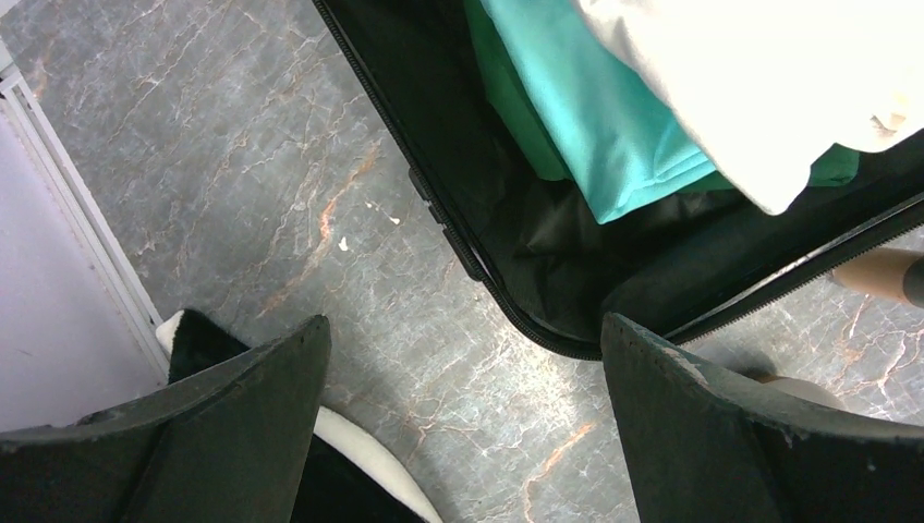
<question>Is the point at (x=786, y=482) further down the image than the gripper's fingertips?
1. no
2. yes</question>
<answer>2.</answer>
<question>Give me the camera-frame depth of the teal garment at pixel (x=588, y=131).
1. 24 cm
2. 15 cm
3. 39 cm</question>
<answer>1.</answer>
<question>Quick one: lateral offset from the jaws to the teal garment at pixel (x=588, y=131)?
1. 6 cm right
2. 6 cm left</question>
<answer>1.</answer>
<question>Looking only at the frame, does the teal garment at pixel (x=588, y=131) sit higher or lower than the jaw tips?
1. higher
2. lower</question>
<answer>1.</answer>
